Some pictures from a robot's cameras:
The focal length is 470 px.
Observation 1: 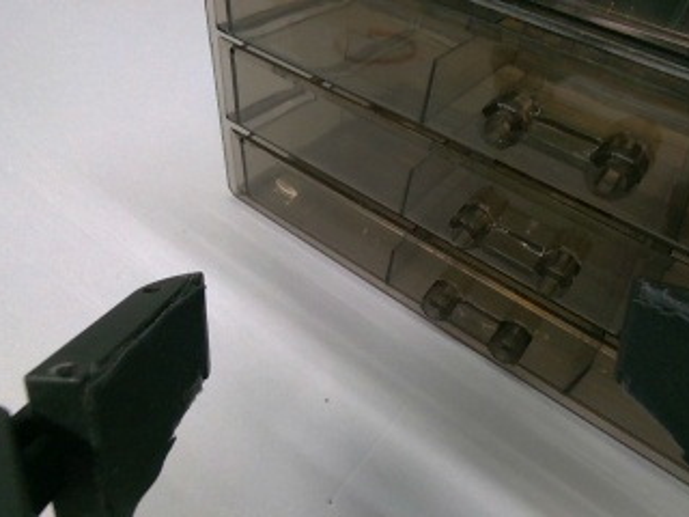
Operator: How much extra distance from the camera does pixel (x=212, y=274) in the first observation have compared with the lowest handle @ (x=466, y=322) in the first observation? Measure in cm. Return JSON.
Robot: {"result_cm": 2.9}
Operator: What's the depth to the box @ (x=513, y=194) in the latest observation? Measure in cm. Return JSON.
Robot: {"result_cm": 11.9}
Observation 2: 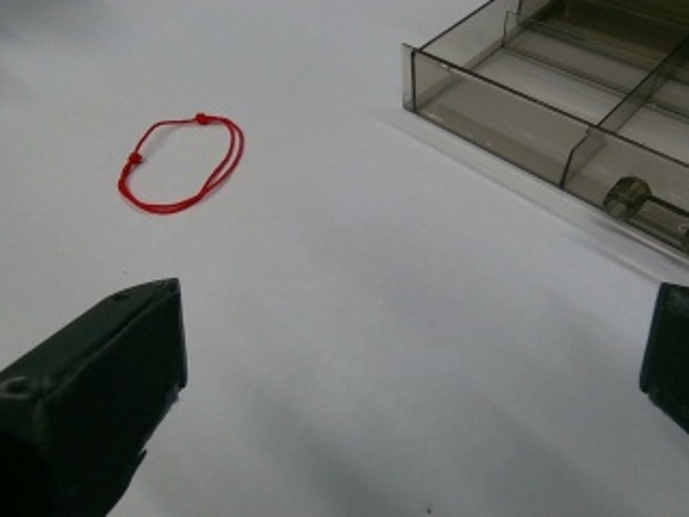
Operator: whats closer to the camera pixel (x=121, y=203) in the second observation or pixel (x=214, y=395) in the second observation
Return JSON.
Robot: {"result": "pixel (x=214, y=395) in the second observation"}
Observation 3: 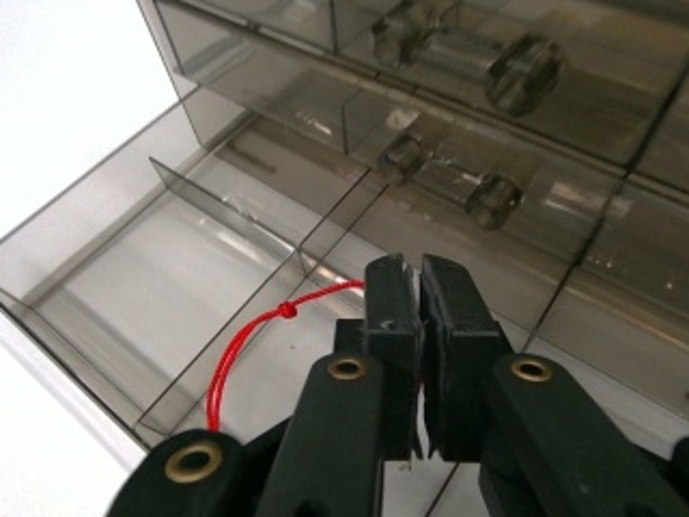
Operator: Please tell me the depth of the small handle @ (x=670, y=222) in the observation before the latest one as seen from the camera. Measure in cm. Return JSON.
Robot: {"result_cm": 14.5}
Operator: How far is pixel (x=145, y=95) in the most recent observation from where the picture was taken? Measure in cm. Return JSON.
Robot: {"result_cm": 22.6}
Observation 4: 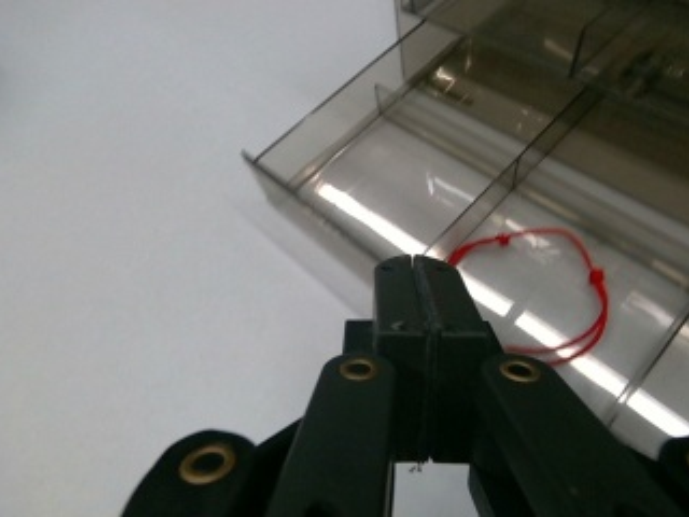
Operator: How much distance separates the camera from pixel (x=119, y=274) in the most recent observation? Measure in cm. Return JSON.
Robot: {"result_cm": 19.9}
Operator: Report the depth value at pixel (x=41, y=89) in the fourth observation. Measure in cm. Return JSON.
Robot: {"result_cm": 28.8}
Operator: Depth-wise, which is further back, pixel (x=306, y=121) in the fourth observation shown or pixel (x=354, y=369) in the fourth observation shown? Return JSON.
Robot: {"result": "pixel (x=306, y=121) in the fourth observation shown"}
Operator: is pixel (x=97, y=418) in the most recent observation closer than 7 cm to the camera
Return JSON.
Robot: {"result": false}
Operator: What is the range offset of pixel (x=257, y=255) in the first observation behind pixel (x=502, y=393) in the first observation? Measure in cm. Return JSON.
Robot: {"result_cm": 3.1}
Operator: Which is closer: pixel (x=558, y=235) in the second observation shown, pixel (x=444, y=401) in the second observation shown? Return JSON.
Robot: {"result": "pixel (x=444, y=401) in the second observation shown"}
